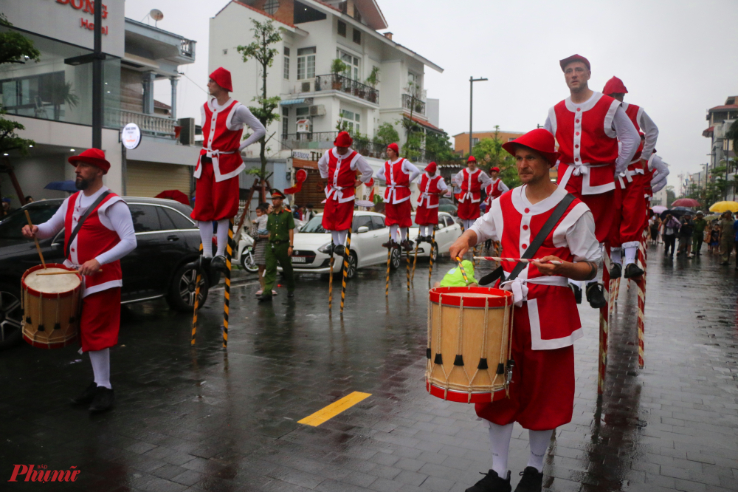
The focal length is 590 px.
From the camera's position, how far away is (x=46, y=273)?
16.7ft

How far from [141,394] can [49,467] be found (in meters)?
1.61

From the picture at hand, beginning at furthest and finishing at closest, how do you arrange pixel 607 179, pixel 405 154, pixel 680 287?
pixel 405 154 > pixel 680 287 > pixel 607 179

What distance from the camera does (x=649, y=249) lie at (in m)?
32.7

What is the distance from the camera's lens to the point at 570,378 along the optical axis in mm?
3445

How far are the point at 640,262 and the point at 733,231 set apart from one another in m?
19.5

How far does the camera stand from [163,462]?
4.25 m

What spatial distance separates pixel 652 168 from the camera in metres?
8.43

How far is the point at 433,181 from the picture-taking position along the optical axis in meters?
14.2

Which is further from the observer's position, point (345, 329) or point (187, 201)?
point (187, 201)

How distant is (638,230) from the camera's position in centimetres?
617

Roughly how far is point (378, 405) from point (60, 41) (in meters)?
19.2

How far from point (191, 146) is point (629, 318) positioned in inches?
842

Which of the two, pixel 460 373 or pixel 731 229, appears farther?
pixel 731 229

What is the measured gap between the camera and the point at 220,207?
7.29 m

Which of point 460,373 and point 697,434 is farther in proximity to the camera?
point 697,434

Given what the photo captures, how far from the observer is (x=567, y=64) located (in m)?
5.29

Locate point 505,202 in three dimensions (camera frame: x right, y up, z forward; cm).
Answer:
(84, 27, 367)

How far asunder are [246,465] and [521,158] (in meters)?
2.81

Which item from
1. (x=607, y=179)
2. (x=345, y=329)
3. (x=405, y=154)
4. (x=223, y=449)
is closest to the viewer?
(x=223, y=449)

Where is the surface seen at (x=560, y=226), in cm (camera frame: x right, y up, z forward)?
(110, 11, 340)

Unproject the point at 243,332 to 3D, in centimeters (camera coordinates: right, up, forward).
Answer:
(-185, -128, 872)

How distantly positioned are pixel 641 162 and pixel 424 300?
604cm
